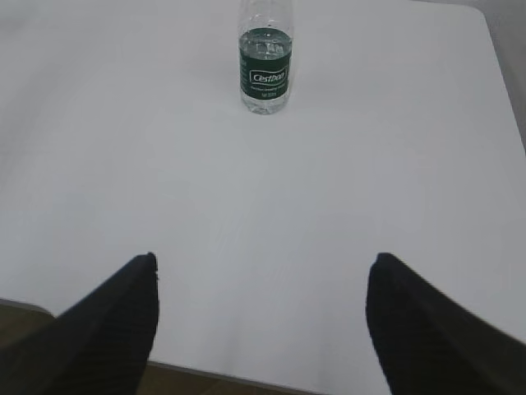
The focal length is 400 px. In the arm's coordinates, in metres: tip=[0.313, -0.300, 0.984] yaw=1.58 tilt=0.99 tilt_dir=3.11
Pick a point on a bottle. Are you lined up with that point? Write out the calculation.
Bottle: at (265, 20)
Spot straight below the gripper: (238, 373)
Error right in the picture: about 0.019 m
Error up in the picture: about 0.310 m
Picture right, in the arm's axes = (cos(yaw), sin(yaw)) = (cos(1.58), sin(1.58)) = (-0.009, 1.000)
Picture up, in the arm's axes = (-sin(yaw), cos(yaw)) = (-1.000, -0.009)
Move = error right * picture right + error up * picture up = 0.019 * (-0.009, 1.000) + 0.310 * (-1.000, -0.009) = (-0.310, 0.016) m
New position = tip + move = (0.313, -0.300) + (-0.310, 0.016) = (0.003, -0.284) m
Distance to move = sqrt((-0.310)^2 + 0.016^2) = 0.310 m
Lined up (within 0.02 m)? 0.310 >= 0.02, so no
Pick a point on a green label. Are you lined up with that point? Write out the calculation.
Green label: at (264, 77)
Spot straight below the gripper: (238, 373)
Error right in the picture: about 0.023 m
Error up in the picture: about 0.292 m
Picture right, in the arm's axes = (cos(yaw), sin(yaw)) = (cos(1.58), sin(1.58)) = (-0.009, 1.000)
Picture up, in the arm's axes = (-sin(yaw), cos(yaw)) = (-1.000, -0.009)
Move = error right * picture right + error up * picture up = 0.023 * (-0.009, 1.000) + 0.292 * (-1.000, -0.009) = (-0.292, 0.020) m
New position = tip + move = (0.313, -0.300) + (-0.292, 0.020) = (0.021, -0.280) m
Distance to move = sqrt((-0.292)^2 + 0.020^2) = 0.293 m
Lined up (within 0.02 m)? 0.293 >= 0.02, so no
